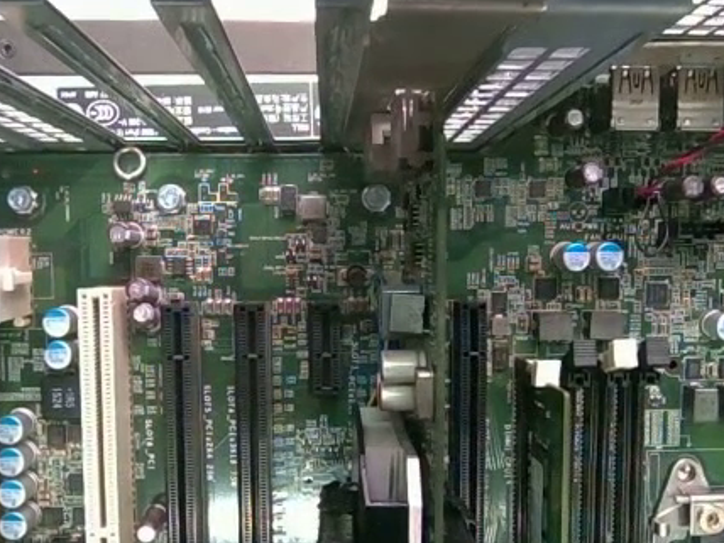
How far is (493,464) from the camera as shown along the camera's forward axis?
0.194 metres

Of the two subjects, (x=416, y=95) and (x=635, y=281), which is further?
(x=635, y=281)

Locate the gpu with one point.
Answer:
(393, 515)

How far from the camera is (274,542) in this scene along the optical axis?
19.2 cm

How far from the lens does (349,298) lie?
192 millimetres

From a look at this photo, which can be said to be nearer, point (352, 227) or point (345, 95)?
point (345, 95)

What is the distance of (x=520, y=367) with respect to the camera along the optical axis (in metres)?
0.192

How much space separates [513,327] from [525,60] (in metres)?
0.104

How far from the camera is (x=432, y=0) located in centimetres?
8.5

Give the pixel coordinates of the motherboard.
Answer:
(286, 276)

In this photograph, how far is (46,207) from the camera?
7.39 inches

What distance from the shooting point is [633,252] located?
0.197m

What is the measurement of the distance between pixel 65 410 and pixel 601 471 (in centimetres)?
15.6

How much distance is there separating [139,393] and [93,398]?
0.014 m

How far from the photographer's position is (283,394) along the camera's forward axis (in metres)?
0.192

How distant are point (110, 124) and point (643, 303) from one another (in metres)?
0.158

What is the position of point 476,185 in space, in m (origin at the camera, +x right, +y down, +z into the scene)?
(0.033, -0.025, 0.194)

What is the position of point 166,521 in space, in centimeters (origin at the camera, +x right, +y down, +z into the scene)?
(-5.7, 7.3, 18.9)
